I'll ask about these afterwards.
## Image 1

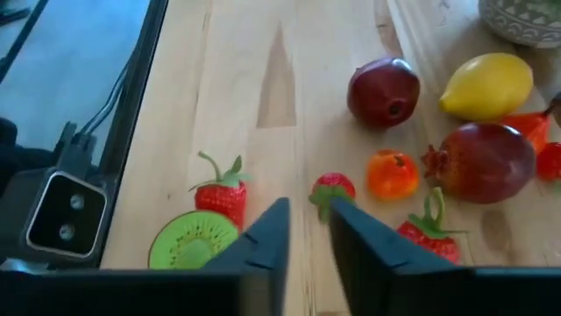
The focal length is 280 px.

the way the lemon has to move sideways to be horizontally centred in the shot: left.
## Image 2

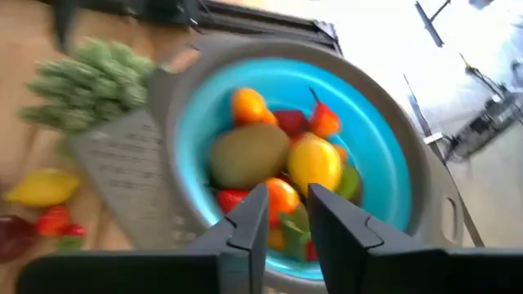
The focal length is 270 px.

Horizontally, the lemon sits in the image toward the left.
